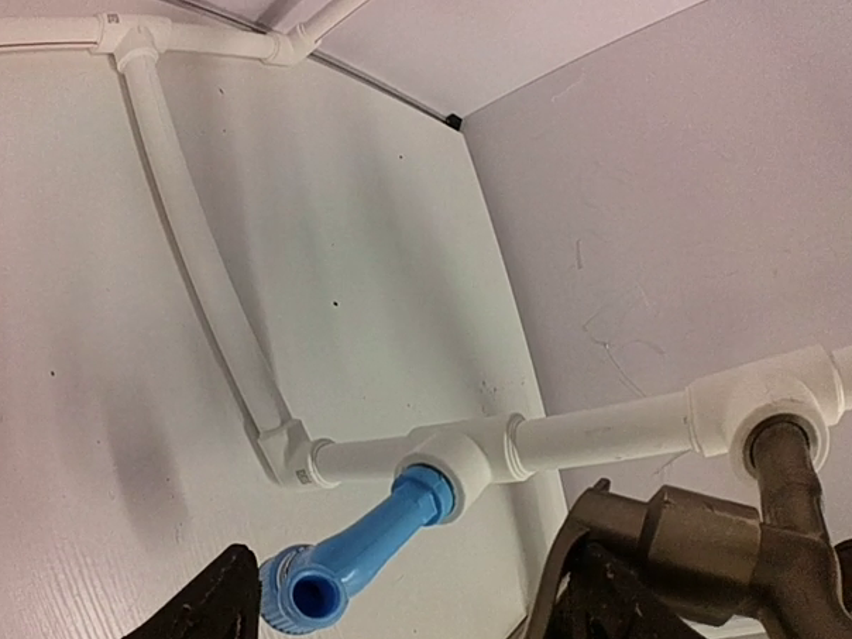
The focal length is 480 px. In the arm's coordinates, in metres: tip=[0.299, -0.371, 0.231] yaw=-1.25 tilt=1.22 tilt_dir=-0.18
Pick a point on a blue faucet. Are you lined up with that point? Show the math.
Blue faucet: at (311, 580)
Going straight down, the gripper lands at: (105, 538)
Error right in the image: about 0.012 m
Error up in the image: about -0.004 m
Image right, in the arm's axes = (cos(yaw), sin(yaw)) = (cos(-1.25), sin(-1.25)) = (0.315, -0.949)
Image up, in the arm's axes = (-sin(yaw), cos(yaw)) = (0.949, 0.315)
Move = error right * image right + error up * image up = 0.012 * (0.315, -0.949) + (-0.004) * (0.949, 0.315) = (0.000, -0.013) m
New position = tip + move = (0.299, -0.371) + (0.000, -0.013) = (0.299, -0.384) m
Distance to move = sqrt(0.000^2 + (-0.013)^2) = 0.013 m
Lined up (within 0.02 m)? 0.013 < 0.02, so yes
